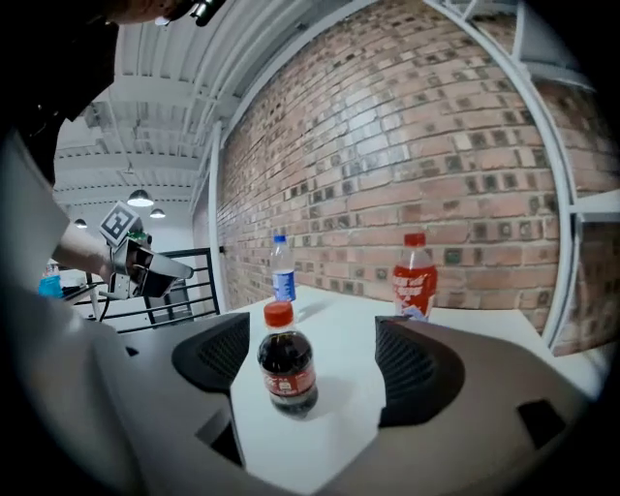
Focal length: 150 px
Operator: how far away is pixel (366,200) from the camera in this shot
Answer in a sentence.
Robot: The depth is 45.4 cm.
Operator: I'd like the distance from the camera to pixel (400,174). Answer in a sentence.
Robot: Its depth is about 37.1 cm.
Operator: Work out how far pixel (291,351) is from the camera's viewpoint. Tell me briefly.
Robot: Depth: 12.5 cm.
